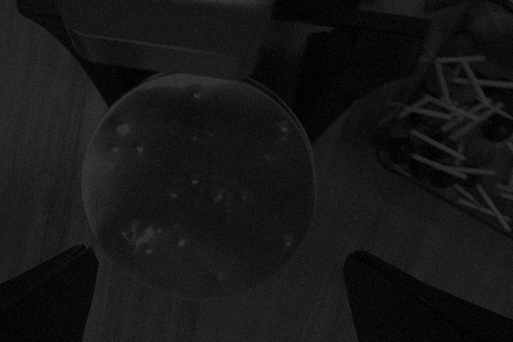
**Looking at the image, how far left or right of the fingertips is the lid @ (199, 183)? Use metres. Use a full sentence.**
Seen from the wrist camera, the lid @ (199, 183) is offset from the fingertips by 0.007 m to the left.

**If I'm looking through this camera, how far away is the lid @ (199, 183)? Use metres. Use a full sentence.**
From where the picture was taken, the lid @ (199, 183) is about 0.153 m away.

